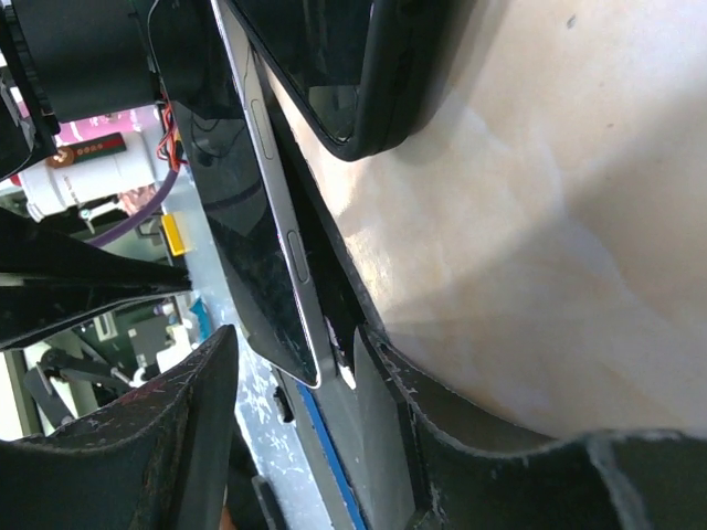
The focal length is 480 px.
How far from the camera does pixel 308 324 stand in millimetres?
158

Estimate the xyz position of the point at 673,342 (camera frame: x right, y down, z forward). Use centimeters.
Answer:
(3.4, 0.8, 5.4)

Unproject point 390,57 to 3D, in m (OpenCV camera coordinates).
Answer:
(0.005, -0.028, 0.065)

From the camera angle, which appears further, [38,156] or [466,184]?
[38,156]

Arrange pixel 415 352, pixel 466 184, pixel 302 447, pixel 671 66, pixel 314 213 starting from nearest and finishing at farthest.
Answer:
pixel 671 66, pixel 466 184, pixel 415 352, pixel 314 213, pixel 302 447

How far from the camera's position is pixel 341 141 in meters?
0.083

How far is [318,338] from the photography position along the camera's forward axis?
0.529ft

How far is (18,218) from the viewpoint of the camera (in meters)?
0.140

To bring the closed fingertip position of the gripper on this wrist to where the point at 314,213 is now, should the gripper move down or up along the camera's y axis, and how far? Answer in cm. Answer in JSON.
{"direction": "up", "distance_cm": 3.7}

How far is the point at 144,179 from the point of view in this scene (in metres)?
0.654

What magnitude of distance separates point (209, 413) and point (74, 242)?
0.335 feet

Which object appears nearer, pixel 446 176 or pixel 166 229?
pixel 446 176

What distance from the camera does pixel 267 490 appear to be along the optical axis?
0.516 metres

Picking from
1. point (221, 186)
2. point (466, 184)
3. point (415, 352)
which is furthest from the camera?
point (221, 186)

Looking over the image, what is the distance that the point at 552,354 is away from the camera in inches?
2.83

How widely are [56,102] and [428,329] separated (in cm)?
21.2

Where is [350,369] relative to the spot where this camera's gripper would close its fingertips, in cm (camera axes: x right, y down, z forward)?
(1.6, 1.3, 1.1)

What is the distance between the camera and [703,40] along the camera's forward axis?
0.043m

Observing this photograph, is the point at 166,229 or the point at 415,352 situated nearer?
the point at 415,352

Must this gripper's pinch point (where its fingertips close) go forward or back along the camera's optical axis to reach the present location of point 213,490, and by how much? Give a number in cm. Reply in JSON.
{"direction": "back", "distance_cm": 4.7}

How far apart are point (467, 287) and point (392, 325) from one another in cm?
3.6

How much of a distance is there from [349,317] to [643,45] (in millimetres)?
111

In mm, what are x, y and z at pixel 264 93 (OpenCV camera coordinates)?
(-27, -51, 140)

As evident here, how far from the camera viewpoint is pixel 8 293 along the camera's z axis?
0.441 feet

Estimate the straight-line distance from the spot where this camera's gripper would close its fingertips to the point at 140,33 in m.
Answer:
0.165

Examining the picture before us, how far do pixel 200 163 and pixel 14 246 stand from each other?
0.243 ft
